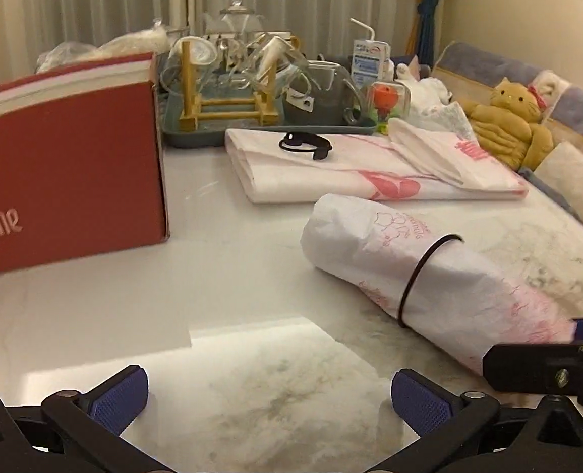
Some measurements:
Prompt: Distance of point (449,403) from the lens? Roughly is fine.
Response: 94 millimetres

Prompt: what depth is point (320,311) at
Roughly is fine.
Response: 194 millimetres

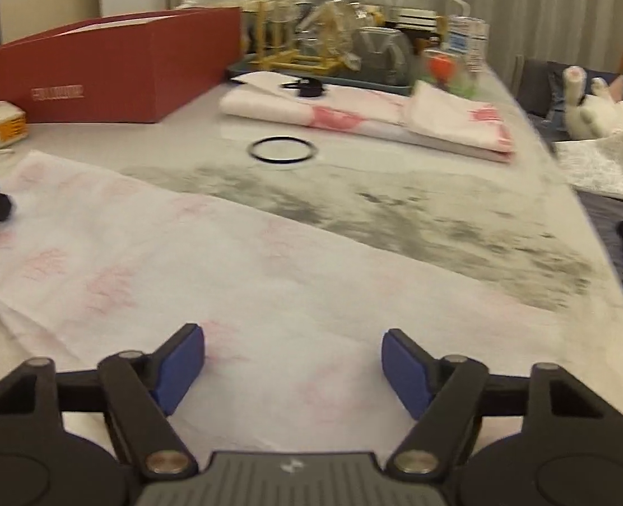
Prompt: Distance of point (517,101) from the lens? Roughly is fine.
Response: 1702 millimetres

Prompt: what depth is point (340,297) at
Roughly is fine.
Response: 189 millimetres

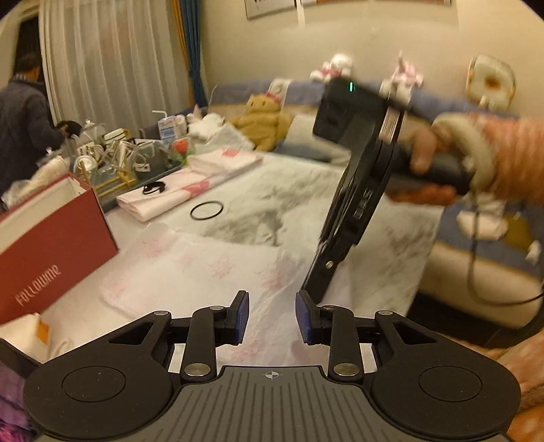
Prompt: Distance of point (383,293) from the lens? Roughly is fine.
Response: 232 millimetres

Prompt: what depth is point (279,101) at
Roughly is fine.
Response: 1598 millimetres

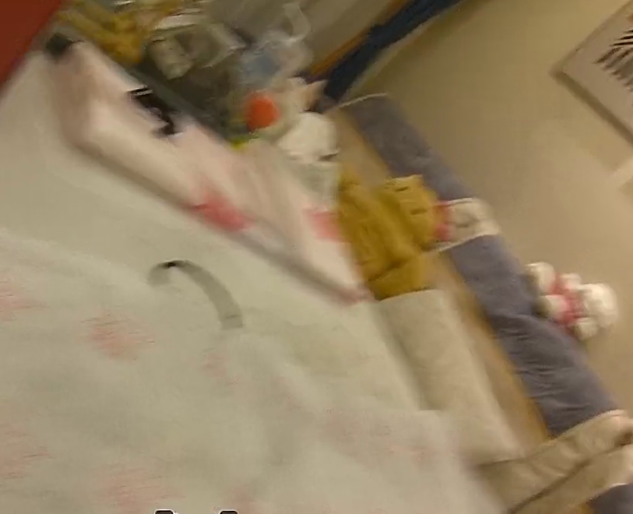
Prompt: Distance of point (344,406) from the lens? Roughly is fine.
Response: 365 millimetres

Prompt: what depth is point (276,68) at
Roughly is fine.
Response: 684 millimetres

